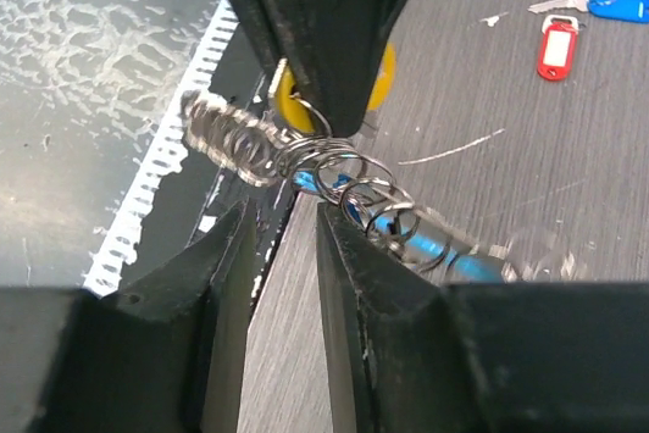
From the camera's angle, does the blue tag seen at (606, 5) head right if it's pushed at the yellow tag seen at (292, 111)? no
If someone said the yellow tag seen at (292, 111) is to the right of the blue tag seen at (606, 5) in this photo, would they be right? no
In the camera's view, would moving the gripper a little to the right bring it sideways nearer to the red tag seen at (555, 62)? yes
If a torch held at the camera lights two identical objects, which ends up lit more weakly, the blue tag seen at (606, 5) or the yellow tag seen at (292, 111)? the blue tag
